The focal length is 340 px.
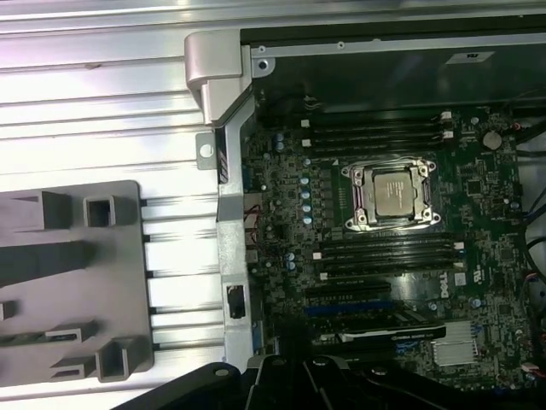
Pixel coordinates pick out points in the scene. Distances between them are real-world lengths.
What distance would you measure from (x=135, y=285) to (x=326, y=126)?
26.7 centimetres

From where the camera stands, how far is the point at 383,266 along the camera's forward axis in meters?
0.355

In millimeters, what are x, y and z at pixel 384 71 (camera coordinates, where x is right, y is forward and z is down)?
(85, 254, -105)

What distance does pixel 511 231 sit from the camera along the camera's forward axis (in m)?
0.360

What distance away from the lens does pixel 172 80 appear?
0.378 meters

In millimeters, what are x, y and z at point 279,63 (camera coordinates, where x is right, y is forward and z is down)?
(5, 219, -95)

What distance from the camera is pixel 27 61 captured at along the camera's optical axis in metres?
0.376

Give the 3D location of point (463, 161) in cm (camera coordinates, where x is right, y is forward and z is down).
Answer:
(20.7, 36.2, -5.2)

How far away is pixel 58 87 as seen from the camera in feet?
1.234

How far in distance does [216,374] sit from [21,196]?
0.328 meters

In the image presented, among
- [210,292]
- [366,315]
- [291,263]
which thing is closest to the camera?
[366,315]

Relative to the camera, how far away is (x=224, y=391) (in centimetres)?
9.9

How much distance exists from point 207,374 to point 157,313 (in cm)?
29.5

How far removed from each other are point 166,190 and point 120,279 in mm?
109

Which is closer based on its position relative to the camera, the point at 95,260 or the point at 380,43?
the point at 380,43

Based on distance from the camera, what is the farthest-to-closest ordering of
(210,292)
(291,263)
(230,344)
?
(210,292), (291,263), (230,344)

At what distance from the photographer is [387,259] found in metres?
0.355

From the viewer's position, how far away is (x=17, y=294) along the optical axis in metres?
0.359

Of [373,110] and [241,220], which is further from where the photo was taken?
[373,110]

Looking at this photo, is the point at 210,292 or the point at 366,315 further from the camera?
the point at 210,292

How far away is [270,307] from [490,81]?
0.975ft

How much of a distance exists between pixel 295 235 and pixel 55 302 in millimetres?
268

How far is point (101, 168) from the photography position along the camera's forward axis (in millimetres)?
374
